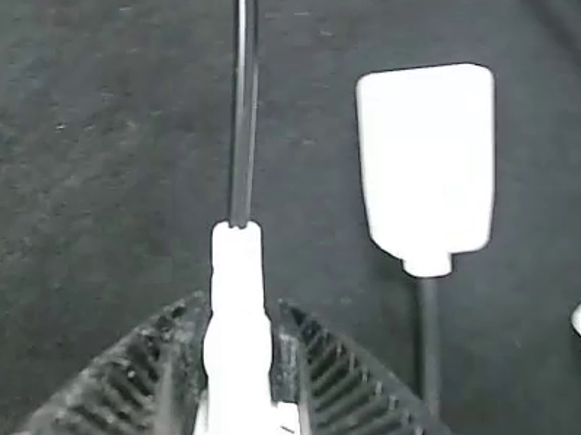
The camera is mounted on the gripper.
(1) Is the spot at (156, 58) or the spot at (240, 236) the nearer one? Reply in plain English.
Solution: Of the spot at (156, 58) and the spot at (240, 236), nearest the camera position is the spot at (240, 236).
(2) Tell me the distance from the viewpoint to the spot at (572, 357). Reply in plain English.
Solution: From the viewpoint of this photo, the spot at (572, 357) is 210 millimetres away.
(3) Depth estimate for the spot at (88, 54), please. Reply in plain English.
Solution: The range from the camera to the spot at (88, 54) is 187 millimetres.
